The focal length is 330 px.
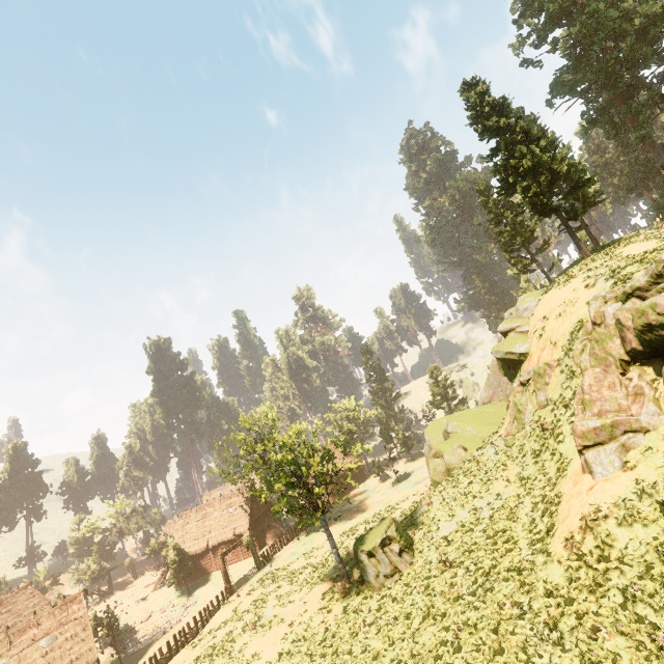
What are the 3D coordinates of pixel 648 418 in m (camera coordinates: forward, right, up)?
(12.02, 11.48, -3.14)

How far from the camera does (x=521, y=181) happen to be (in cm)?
2402

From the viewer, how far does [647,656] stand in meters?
7.64

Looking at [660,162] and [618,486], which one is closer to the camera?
[618,486]

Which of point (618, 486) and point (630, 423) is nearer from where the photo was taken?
point (618, 486)

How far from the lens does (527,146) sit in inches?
940

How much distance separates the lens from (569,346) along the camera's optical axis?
17.7 m

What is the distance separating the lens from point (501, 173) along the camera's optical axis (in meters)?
24.6

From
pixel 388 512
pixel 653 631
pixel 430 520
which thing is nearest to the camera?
pixel 653 631

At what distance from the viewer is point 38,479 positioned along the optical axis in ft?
261

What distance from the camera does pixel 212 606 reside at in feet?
94.9

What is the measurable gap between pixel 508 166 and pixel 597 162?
188 ft

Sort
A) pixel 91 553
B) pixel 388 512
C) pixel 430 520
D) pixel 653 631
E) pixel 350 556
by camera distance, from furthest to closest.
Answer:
pixel 91 553 → pixel 388 512 → pixel 350 556 → pixel 430 520 → pixel 653 631

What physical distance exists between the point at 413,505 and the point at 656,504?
23475 mm

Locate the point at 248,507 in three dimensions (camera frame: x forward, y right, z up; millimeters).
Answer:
(45469, -11438, -24084)

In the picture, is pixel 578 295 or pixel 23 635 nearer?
pixel 578 295

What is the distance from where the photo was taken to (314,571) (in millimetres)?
27062

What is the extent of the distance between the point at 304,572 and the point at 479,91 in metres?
40.7

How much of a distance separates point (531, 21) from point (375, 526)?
2164 inches

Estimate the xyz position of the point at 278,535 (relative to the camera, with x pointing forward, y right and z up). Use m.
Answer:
(42.78, -6.89, -26.27)

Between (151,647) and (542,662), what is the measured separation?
3861 cm

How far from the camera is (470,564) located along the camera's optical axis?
1491cm

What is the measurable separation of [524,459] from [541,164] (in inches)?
769
